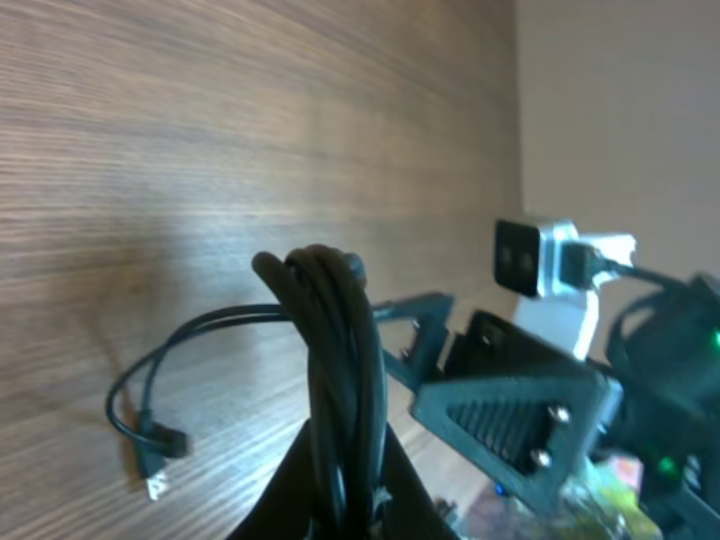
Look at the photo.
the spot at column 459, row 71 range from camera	62.6 centimeters.
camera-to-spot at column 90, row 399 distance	23.8 centimeters.
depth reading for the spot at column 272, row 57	34.4 centimeters.
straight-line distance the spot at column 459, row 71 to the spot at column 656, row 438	49.4 centimeters.
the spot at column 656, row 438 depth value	28.4 centimeters.
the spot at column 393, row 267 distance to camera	48.5 centimeters.
